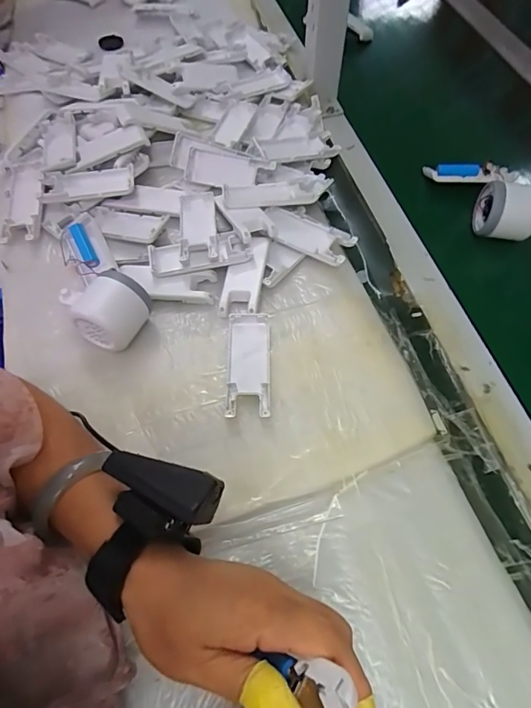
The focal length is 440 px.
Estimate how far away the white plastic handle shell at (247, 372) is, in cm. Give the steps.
Opposite edges: (233, 313), (233, 418)
Physical size ~ 9.5 cm
Size in the image = 418 - 313 = 105 px
Depth = focal length * physical size / size in the image = 440 * 9.5 / 105 = 39.8 cm
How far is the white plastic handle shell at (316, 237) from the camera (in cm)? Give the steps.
Opposite edges: (266, 209), (352, 246)
Physical size ~ 10.1 cm
Size in the image = sqrt((352 - 266)**2 + (246 - 209)**2) = 94 px
Depth = focal length * physical size / size in the image = 440 * 10.1 / 94 = 47.3 cm
